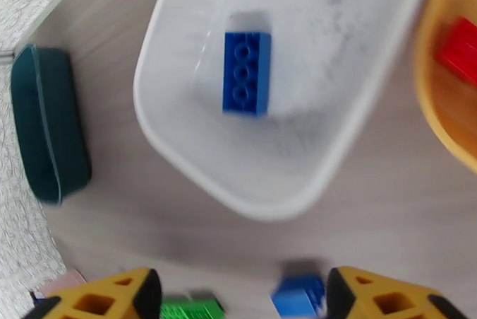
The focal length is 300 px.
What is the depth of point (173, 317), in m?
0.350
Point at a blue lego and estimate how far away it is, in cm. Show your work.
Pixel: (247, 49)
Edges: (245, 114), (248, 33)
Span in pixels = √((248 - 245)² + (114 - 33)²) = 81 px
Physical span ≈ 6.2 cm
Depth = focal length × physical span / span in pixels = 300 × 6.2 / 81 = 23.0 cm
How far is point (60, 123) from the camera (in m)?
0.341
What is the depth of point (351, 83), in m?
0.206
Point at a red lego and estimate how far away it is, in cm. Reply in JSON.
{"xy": [466, 54], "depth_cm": 13.4}
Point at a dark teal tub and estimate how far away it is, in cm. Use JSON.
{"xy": [43, 97], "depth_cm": 31.5}
